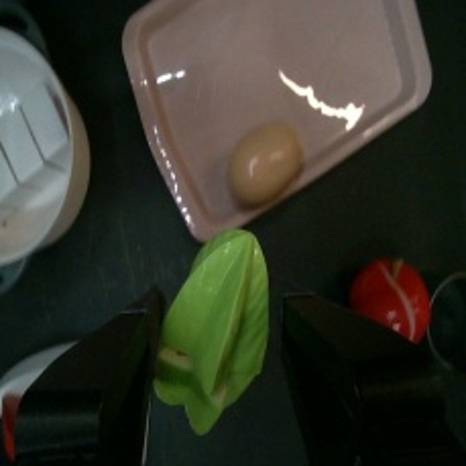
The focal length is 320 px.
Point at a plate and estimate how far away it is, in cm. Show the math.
Pixel: (351, 64)
Edges: (146, 131), (418, 19)
Size in pixels = sqrt((418 - 146)**2 + (131 - 19)**2) = 294 px
Real size ~ 25.0 cm
Distance from the camera = focal length * real size / size in pixels = 320 * 25.0 / 294 = 27.2 cm
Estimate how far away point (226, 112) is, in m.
0.288
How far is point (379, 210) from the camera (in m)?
0.291
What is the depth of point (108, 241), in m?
0.289
